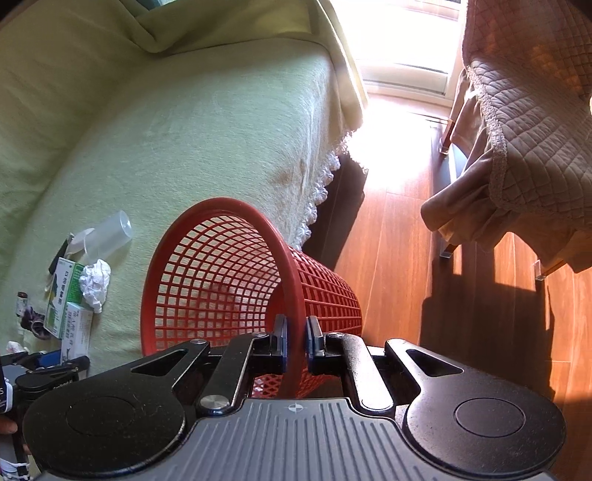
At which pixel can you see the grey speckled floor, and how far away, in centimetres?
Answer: No grey speckled floor visible.
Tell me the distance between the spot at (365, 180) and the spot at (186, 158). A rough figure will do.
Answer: 57 cm.
